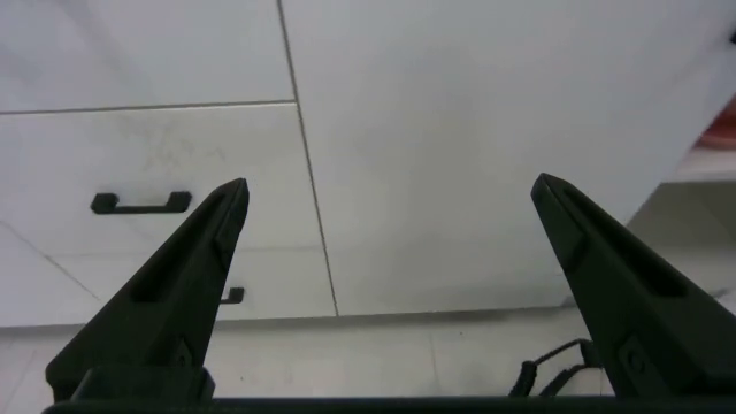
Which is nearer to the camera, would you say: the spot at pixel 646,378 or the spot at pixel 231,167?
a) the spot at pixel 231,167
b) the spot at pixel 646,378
b

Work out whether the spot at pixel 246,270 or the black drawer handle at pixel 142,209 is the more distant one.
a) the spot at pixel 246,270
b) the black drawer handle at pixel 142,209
a

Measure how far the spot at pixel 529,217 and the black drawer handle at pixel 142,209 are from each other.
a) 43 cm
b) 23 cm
a

